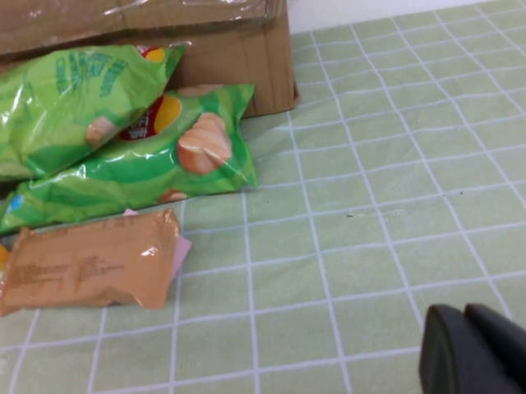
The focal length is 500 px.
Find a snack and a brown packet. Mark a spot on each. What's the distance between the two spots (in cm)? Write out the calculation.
Snack: at (66, 102), depth: about 34.7 cm
Brown packet: at (103, 263), depth: about 30.0 cm
Difference in the image plane: about 11.3 cm
Depth difference = 34.7 - 30.0 = 4.7 cm
Straight-line distance = sqrt(difference in the image plane^2 + depth difference^2) = sqrt(11.3^2 + 4.7^2) = 12.2 cm
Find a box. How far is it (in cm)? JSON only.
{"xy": [238, 40], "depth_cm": 42.0}
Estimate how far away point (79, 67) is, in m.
0.348
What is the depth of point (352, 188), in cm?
38.9
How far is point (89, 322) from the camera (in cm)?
32.2
